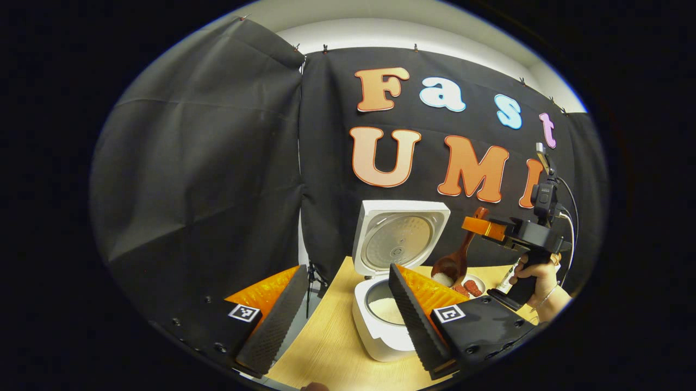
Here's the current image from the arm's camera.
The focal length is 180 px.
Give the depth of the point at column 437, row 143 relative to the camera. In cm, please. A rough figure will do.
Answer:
Estimated at 69 centimetres.
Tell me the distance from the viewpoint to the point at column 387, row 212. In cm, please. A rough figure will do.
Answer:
35 centimetres or so.
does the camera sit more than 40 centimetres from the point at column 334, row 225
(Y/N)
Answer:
Y
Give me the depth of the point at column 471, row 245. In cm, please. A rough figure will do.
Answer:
About 72 centimetres from the camera.
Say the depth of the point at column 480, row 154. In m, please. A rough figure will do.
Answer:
The camera is 0.63 metres from the point at column 480, row 154.
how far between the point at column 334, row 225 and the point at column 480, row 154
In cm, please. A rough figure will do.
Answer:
Straight line: 91 centimetres.
